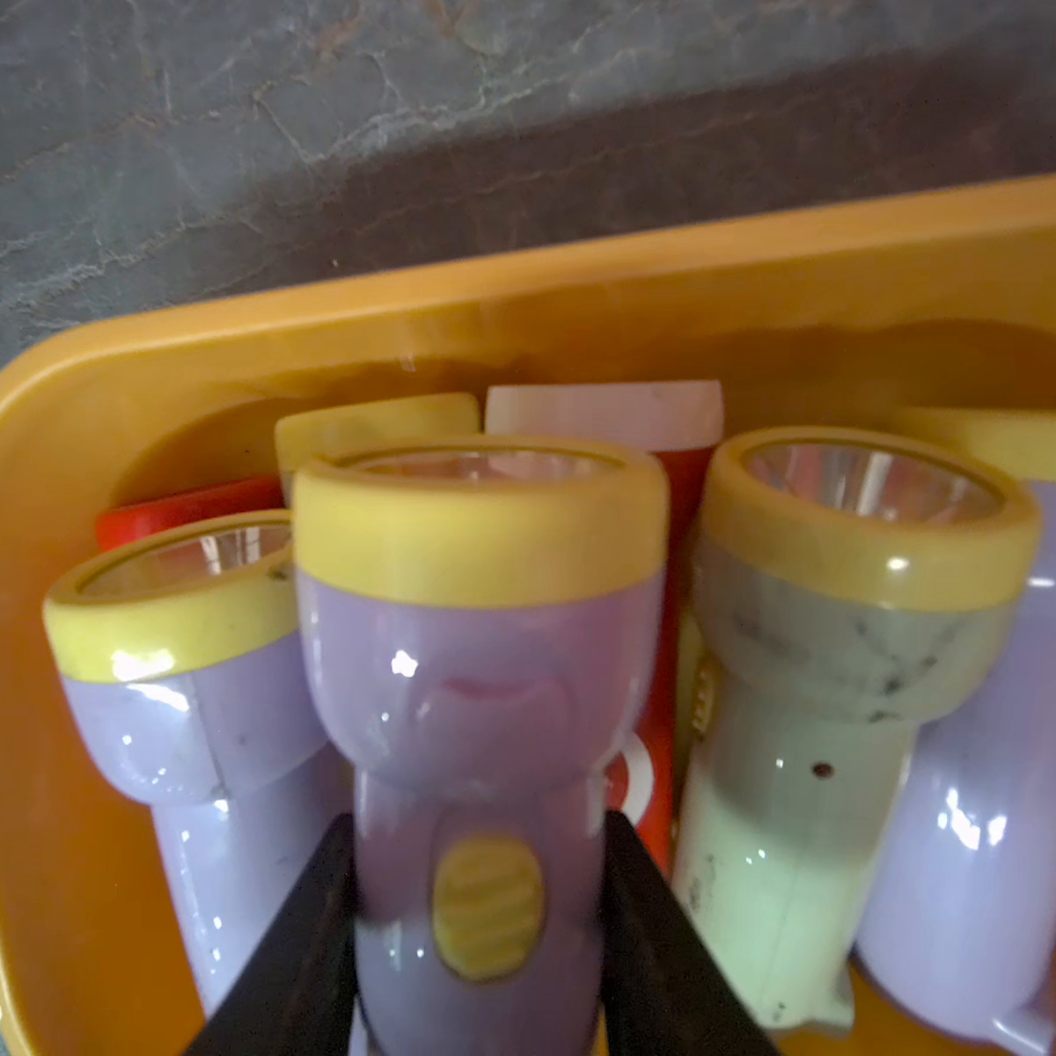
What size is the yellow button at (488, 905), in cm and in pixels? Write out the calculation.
Real span ≈ 1.7 cm
Edge pixels: (488, 834), (488, 980)
Apparent span = 980 - 834 = 146 px
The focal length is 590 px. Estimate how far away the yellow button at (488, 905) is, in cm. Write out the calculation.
Depth = focal length × real span / apparent span = 590 × 1.7 / 146 = 6.9 cm
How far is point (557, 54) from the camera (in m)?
0.144
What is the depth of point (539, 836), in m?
0.068
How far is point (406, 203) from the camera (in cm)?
15.4
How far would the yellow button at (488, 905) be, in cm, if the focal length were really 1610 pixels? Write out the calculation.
Depth = focal length × real span / apparent span = 1610 × 1.7 / 146 = 18.7 cm
